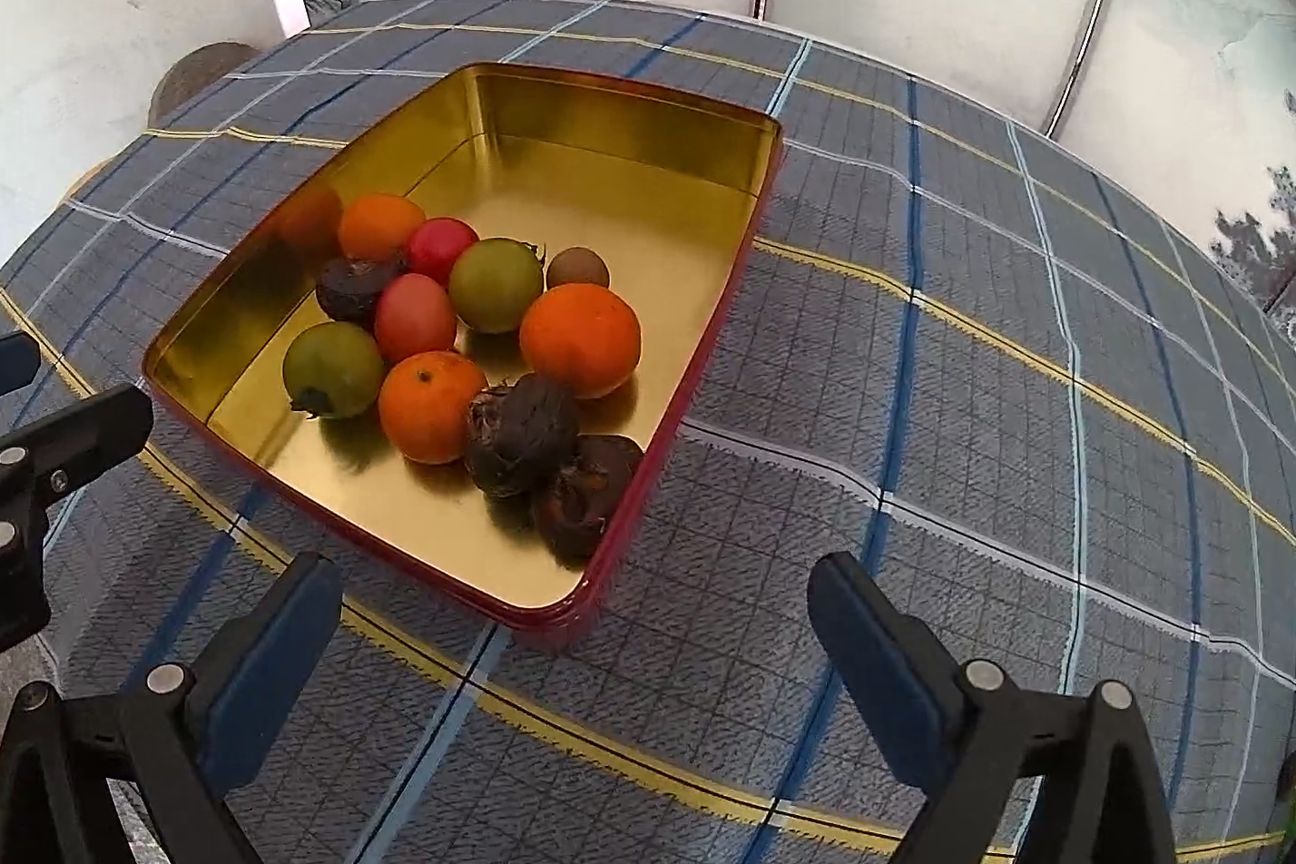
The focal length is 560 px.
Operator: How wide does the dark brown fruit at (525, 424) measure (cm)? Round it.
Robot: 3 centimeters
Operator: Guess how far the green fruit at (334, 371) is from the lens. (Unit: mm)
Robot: 174 millimeters
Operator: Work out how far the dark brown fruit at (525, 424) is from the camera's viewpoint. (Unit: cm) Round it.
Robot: 15 centimeters
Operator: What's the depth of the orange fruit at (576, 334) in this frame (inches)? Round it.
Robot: 7 inches
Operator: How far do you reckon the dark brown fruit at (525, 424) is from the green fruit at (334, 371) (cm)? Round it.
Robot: 7 centimeters
